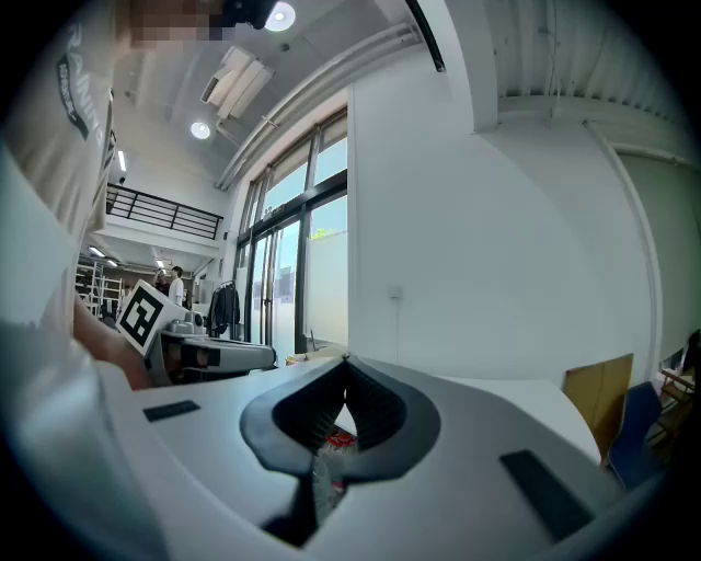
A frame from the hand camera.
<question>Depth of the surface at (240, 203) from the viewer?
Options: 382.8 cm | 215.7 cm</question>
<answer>382.8 cm</answer>
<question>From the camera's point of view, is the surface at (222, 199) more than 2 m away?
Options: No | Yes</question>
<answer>Yes</answer>
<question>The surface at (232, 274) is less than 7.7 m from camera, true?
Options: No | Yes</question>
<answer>Yes</answer>
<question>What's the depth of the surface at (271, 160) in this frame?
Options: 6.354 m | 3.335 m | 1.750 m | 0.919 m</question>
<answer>3.335 m</answer>
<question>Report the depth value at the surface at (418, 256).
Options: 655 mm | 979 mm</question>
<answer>979 mm</answer>
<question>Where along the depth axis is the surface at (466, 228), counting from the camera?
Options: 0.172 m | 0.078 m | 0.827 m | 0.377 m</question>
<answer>0.827 m</answer>
